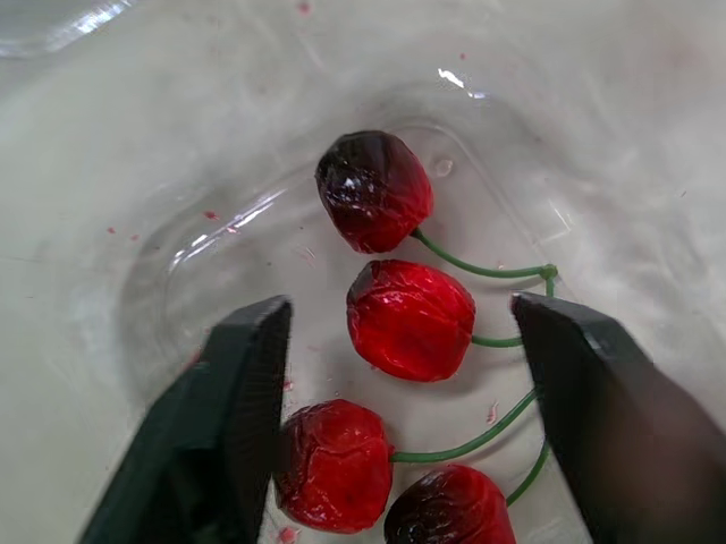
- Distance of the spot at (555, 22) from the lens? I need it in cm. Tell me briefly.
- Around 12.6 centimetres.
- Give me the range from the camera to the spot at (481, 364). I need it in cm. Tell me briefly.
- It's roughly 12.0 centimetres from the lens.
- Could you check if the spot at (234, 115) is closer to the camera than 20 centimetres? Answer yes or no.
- Yes.
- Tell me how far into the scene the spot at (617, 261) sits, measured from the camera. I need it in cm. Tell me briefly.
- Somewhere near 12.0 centimetres.
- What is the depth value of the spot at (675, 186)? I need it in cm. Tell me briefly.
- Roughly 12.1 centimetres.
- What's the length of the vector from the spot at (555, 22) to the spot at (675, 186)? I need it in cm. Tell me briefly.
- Around 5.7 centimetres.
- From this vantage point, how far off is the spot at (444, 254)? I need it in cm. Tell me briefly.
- Somewhere near 12.3 centimetres.
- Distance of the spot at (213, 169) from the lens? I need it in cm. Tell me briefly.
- Maybe 12.8 centimetres.
